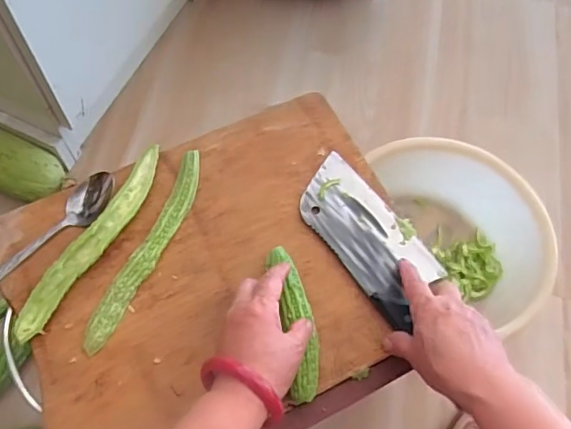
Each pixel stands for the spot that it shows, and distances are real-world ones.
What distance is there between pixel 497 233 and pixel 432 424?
0.954 feet

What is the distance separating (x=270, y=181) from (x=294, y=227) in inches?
2.35

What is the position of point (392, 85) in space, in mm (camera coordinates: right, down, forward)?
(184, -221, 914)

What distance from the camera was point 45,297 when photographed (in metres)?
0.484

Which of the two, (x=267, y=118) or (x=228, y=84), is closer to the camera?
(x=267, y=118)

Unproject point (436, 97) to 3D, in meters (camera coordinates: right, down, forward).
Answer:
(0.256, -0.200, 0.907)

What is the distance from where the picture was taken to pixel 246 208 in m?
0.549

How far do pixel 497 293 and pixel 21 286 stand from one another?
627mm

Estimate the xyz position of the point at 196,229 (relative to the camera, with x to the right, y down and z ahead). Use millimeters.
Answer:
(-92, 15, 536)

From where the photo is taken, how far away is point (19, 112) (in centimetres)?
75.7

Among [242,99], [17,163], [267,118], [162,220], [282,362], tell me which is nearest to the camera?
[282,362]

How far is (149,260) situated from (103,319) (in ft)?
0.229

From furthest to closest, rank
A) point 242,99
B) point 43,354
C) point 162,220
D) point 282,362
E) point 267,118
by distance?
1. point 242,99
2. point 267,118
3. point 162,220
4. point 43,354
5. point 282,362

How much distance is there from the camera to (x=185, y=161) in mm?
546

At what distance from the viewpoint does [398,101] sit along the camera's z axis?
0.900m

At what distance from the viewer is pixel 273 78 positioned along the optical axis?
900 mm

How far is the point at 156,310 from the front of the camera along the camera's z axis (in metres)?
0.501

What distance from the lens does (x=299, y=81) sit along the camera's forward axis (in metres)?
0.907

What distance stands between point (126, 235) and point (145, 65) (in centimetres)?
45.9

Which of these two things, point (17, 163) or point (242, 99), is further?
point (242, 99)

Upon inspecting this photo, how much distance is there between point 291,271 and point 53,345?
231mm

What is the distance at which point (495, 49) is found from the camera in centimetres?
96.3

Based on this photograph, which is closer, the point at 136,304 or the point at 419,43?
the point at 136,304
